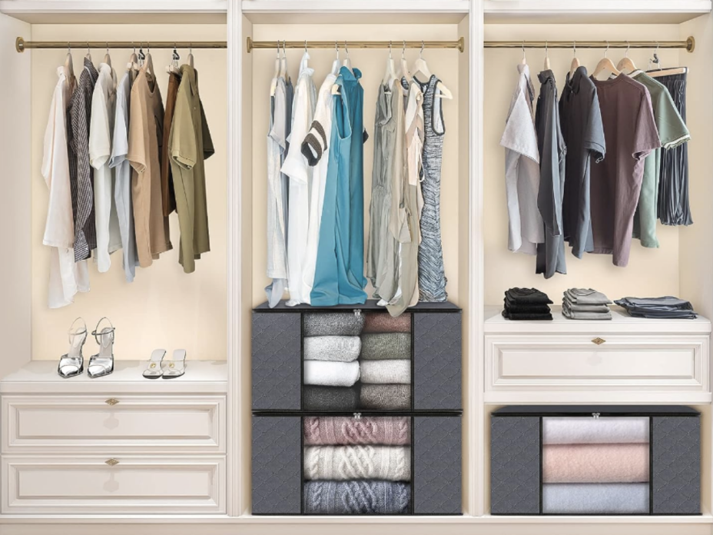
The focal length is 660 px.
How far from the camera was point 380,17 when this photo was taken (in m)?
2.79

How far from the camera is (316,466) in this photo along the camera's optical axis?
279 cm

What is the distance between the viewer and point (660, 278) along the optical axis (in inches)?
124

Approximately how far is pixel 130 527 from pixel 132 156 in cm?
156

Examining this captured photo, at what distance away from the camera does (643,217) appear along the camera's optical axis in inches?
112

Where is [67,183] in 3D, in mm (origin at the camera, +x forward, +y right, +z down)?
(2782, -1227, -357)

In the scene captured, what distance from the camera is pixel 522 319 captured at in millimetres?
2748

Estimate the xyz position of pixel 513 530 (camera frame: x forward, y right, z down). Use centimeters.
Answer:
(277, 66, 111)

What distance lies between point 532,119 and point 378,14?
2.58 feet

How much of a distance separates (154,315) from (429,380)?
4.50 ft

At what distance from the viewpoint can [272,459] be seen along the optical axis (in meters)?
2.75

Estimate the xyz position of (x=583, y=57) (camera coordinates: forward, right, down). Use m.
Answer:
(3.12, 1.08, -1.00)

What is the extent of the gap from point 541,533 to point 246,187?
1.92 m

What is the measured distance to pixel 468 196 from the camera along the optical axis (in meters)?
2.73

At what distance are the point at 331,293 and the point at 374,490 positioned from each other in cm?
85

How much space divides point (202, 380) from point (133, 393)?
29 cm

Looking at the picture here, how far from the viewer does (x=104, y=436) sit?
108 inches

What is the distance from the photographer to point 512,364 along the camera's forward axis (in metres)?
2.73
